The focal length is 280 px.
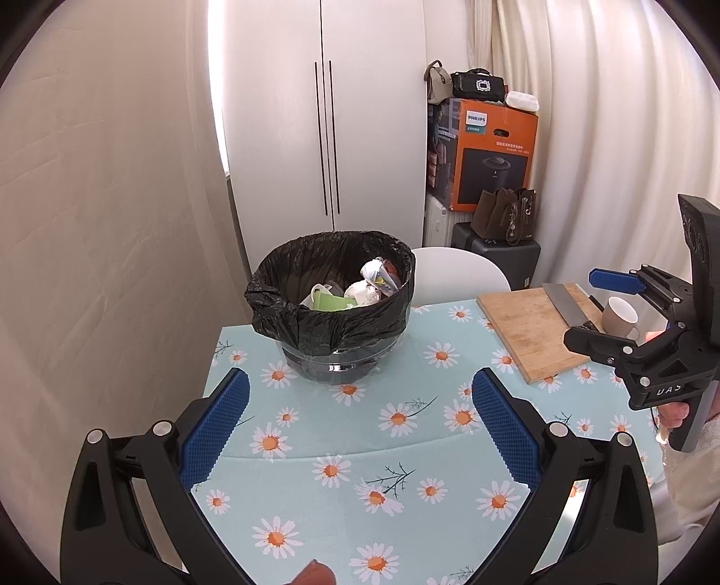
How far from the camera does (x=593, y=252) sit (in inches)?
31.03

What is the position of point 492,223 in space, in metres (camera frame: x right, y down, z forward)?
(0.558, -0.290, 1.048)

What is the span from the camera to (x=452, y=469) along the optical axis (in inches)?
12.62

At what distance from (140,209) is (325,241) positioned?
500mm

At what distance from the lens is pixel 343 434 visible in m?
0.38

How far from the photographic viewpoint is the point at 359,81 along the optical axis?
3.305ft

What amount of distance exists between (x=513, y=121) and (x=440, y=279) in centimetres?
88.5

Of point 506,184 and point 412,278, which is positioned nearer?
point 412,278

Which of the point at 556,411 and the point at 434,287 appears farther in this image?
the point at 434,287

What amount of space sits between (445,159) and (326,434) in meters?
1.21

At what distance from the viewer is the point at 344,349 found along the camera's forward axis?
1.163ft

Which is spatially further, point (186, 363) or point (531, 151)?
point (531, 151)

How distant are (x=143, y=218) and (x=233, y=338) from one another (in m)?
0.40

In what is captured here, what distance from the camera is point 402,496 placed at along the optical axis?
11.64 inches

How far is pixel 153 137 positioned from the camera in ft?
1.72

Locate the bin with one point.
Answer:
[333, 292]

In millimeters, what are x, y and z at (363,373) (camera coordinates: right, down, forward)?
(7, 128, 425)

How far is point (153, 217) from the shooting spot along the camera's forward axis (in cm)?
57.9
